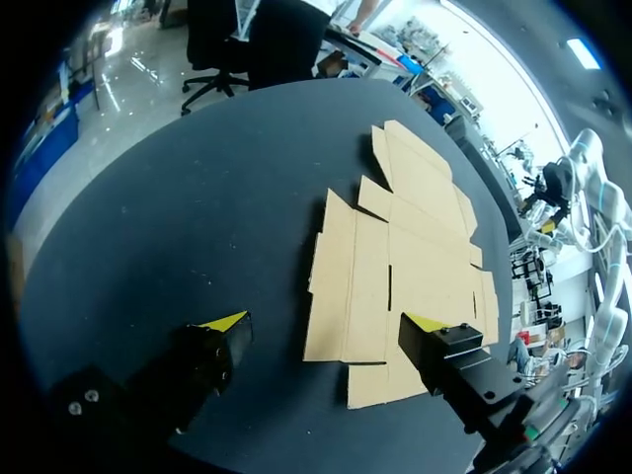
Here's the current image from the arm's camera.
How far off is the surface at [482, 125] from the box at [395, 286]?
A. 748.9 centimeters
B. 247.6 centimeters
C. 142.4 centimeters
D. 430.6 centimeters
D
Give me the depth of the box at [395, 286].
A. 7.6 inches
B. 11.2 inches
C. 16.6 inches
A
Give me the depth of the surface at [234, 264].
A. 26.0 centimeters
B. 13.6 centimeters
B
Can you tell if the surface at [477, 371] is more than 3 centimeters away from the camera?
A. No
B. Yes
B
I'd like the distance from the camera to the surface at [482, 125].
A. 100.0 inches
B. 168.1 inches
A
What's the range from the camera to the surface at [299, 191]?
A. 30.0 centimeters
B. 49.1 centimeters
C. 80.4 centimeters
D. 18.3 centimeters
D
